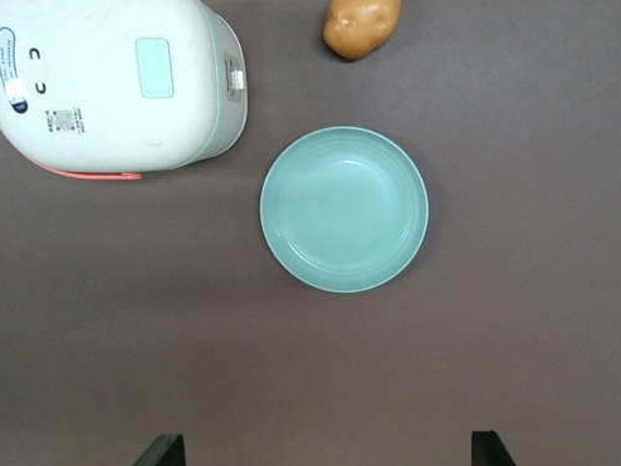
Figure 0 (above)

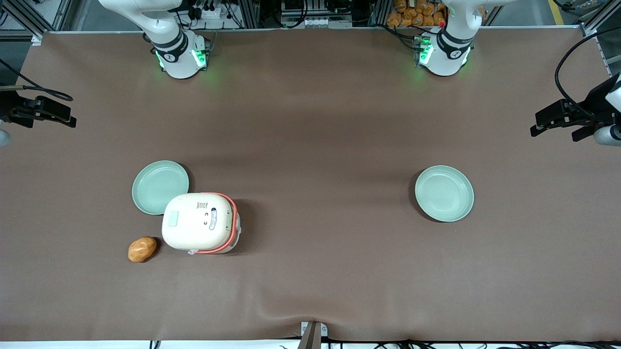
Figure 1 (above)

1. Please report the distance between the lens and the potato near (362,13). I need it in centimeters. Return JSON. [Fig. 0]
{"answer_cm": 48.5}
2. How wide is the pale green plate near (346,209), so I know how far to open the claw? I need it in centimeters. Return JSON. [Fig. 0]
{"answer_cm": 20.1}
